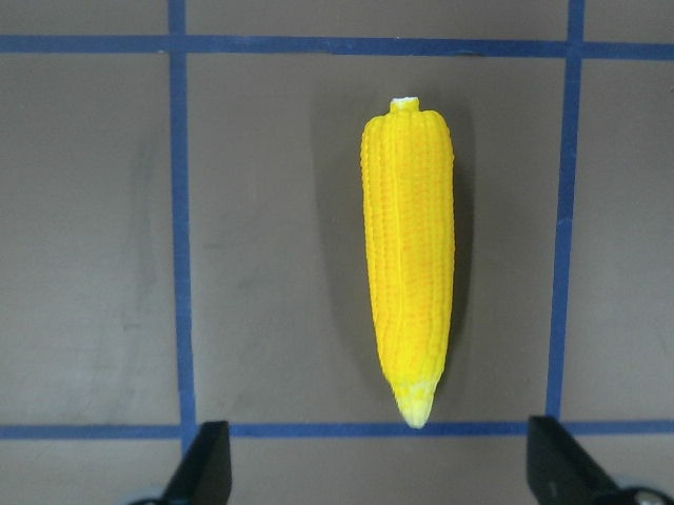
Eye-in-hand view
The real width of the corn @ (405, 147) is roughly 4.6 cm.
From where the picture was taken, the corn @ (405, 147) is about 25.0 cm away.
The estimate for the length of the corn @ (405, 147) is 18.8 cm.
